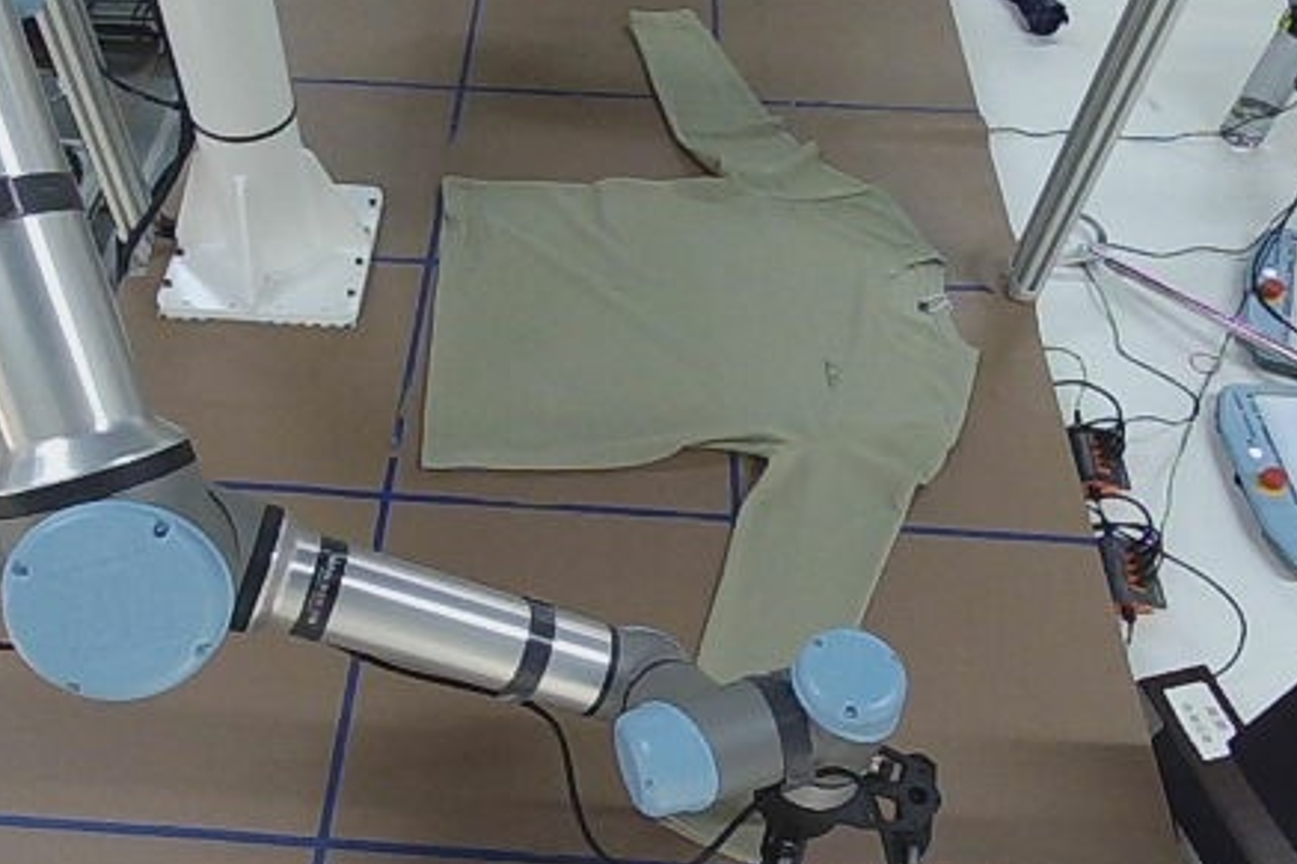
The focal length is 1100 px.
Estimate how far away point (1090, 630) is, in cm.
115.4
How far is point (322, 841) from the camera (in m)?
1.025
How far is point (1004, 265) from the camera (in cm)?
143.8
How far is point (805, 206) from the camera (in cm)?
154.8
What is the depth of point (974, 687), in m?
1.117
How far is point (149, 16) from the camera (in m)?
1.176
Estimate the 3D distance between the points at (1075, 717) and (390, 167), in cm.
115.5
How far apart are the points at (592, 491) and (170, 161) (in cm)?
67.1
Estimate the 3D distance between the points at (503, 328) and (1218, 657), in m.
0.930
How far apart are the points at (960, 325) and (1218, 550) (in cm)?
41.5
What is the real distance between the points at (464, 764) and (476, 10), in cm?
135.8
